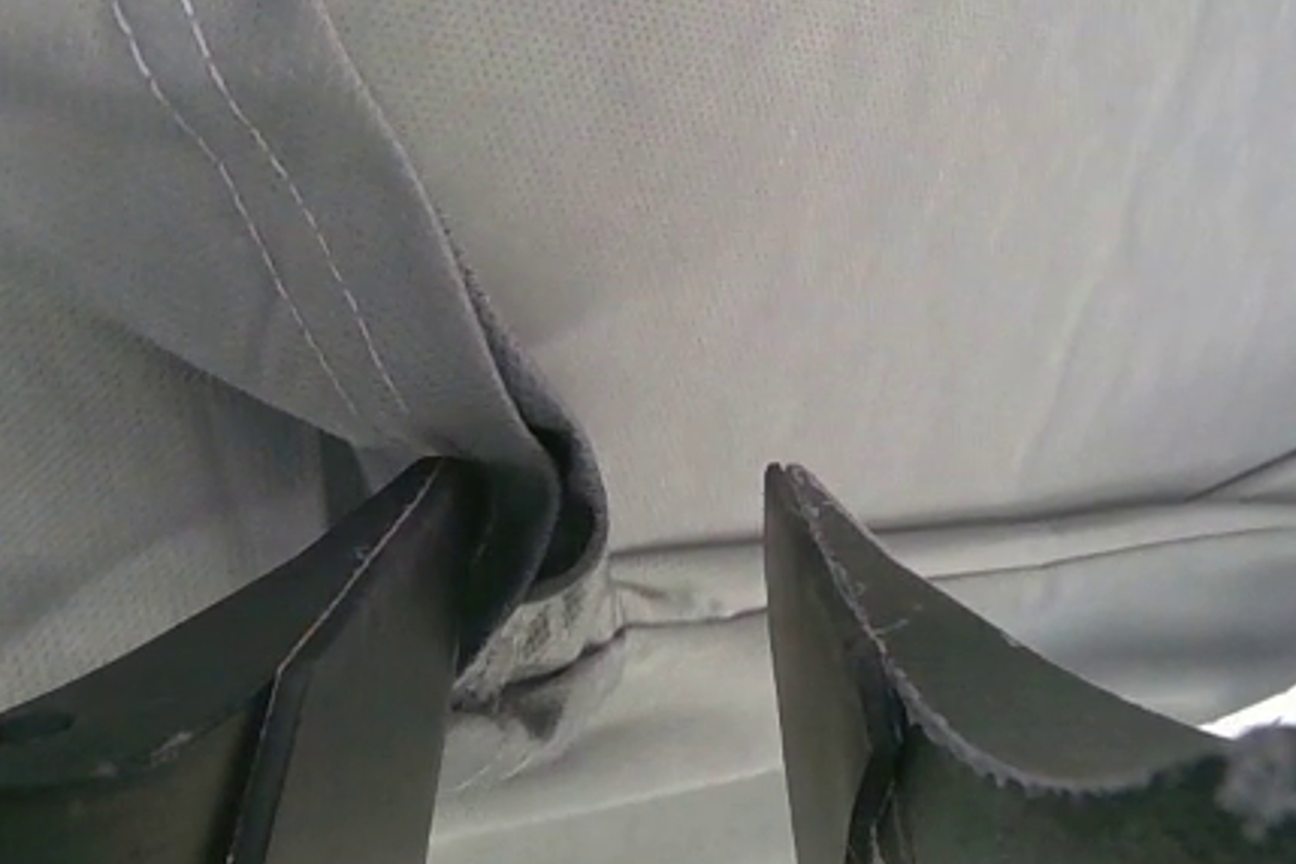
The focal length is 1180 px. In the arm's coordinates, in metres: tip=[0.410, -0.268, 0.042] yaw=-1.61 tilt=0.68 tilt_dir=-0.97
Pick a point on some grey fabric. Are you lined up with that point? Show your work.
Grey fabric: pixel (977, 34)
Where the gripper would land if lowered straight down: (564, 434)
Error right in the picture ≈ 0.089 m
Error up in the picture ≈ 0.039 m
Picture right, in the arm's axes = (cos(yaw), sin(yaw)) = (cos(-1.61), sin(-1.61)) = (-0.039, -0.999)
Picture up, in the arm's axes = (-sin(yaw), cos(yaw)) = (0.999, -0.039)
Move = error right × picture right + error up × picture up = 0.089 × (-0.039, -0.999) + 0.039 × (0.999, -0.039) = (0.035, -0.090) m
New position = tip + move = (0.410, -0.268) + (0.035, -0.090) = (0.445, -0.358) m
Length of the move = √(0.035² + (-0.090)²) = 0.097 m
Lined up (within 0.02 m)? 0.097 ≥ 0.02, so no
